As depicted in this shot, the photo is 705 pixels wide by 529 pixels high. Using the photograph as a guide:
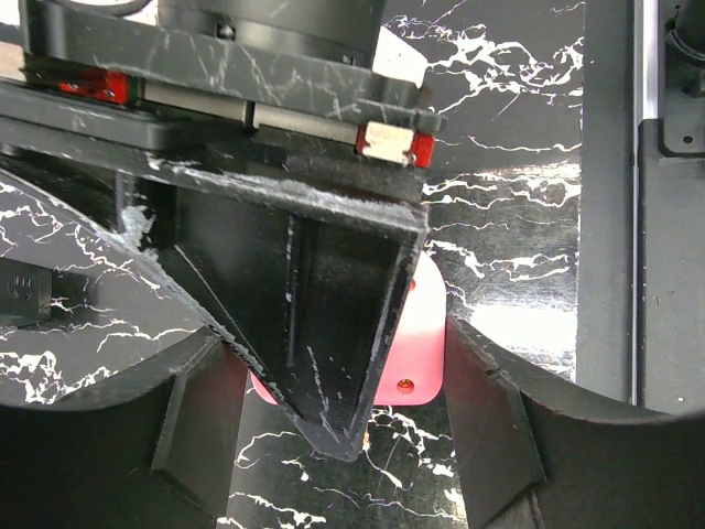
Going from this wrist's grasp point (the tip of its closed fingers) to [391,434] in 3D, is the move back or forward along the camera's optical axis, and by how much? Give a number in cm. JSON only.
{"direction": "forward", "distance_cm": 18.6}

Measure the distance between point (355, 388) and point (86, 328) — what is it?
432mm

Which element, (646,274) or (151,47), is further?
(646,274)

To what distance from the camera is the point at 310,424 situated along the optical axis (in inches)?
4.72

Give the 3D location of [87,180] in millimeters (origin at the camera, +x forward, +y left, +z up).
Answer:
(96, 60, 20)

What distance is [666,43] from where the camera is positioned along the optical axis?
32.7 cm

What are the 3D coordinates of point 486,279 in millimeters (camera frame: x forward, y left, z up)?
(339, -105, -9)

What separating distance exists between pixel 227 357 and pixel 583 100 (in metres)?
0.36

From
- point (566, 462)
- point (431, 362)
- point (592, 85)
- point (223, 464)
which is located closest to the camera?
point (566, 462)

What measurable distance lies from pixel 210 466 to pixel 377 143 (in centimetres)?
8.3

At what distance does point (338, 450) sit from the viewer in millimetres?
123

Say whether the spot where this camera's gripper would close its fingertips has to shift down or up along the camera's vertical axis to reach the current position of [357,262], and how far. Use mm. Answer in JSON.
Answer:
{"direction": "up", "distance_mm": 20}

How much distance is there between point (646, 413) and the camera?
0.07 m

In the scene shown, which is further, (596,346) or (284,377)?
(596,346)

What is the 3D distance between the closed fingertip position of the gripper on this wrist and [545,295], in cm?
22.9

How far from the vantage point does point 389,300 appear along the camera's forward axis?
9.0cm

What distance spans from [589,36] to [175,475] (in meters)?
0.43

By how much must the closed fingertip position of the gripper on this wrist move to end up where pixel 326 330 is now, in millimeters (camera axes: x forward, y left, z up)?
(-48, 5, 5)

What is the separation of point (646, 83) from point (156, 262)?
1.284ft

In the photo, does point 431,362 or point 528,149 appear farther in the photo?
point 528,149

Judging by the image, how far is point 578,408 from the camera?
0.07m

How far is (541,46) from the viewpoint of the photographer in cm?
36.5

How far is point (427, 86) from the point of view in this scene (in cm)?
38.7

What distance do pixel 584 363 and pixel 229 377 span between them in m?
0.28

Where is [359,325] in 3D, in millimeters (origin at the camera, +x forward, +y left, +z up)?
(98, -1, -13)

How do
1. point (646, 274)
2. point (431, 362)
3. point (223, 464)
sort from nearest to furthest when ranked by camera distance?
point (223, 464) < point (431, 362) < point (646, 274)

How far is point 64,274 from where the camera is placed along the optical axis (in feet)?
1.51
